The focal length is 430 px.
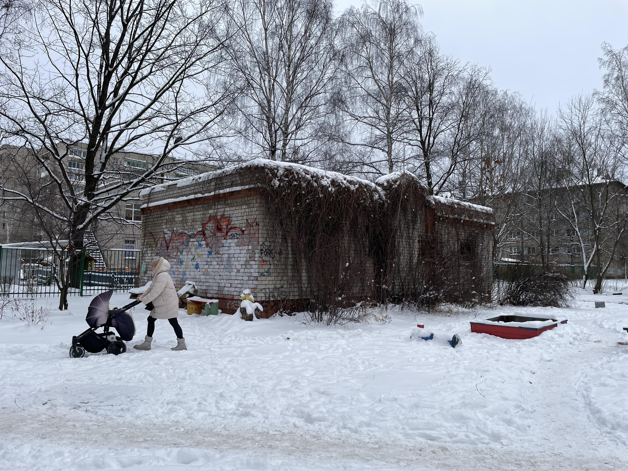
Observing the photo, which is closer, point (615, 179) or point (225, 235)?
point (225, 235)

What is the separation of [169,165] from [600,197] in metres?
27.8

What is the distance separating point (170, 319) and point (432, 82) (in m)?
19.6

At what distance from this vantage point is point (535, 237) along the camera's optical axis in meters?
30.5

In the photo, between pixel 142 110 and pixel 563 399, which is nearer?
pixel 563 399

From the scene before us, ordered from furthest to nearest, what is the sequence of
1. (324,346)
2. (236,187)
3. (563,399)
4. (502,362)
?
(236,187) → (324,346) → (502,362) → (563,399)

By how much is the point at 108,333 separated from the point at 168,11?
1272 cm

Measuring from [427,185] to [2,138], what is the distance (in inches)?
694

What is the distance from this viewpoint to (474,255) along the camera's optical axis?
1520 centimetres

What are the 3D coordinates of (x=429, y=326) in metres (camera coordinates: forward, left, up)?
(10.48, -2.80, -2.20)

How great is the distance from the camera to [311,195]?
11070 millimetres

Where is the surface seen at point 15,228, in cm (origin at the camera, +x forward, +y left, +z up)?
(4716, 3253, 72)

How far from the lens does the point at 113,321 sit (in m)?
6.86

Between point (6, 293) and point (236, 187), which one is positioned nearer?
point (236, 187)

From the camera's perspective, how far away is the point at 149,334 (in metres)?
7.43

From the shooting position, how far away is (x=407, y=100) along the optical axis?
22.4 meters

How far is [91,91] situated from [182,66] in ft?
10.5

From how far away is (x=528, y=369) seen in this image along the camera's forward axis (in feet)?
21.2

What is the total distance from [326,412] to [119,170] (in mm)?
14464

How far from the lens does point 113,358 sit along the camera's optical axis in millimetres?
6746

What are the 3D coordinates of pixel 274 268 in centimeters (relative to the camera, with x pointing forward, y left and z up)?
(1082, 99, -83)

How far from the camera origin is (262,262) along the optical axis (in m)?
10.6

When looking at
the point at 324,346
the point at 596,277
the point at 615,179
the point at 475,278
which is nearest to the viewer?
the point at 324,346
